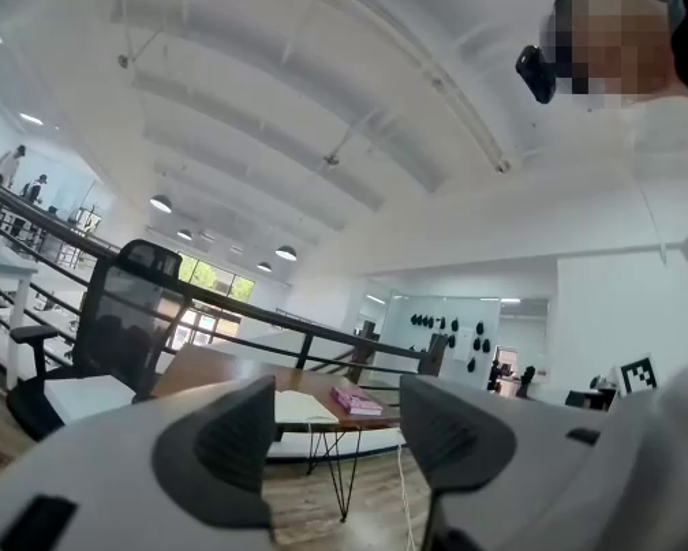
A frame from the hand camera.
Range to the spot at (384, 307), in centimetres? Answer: 549.9 cm
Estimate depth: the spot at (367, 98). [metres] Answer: 2.119 m
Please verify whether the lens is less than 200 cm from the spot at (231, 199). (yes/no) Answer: No
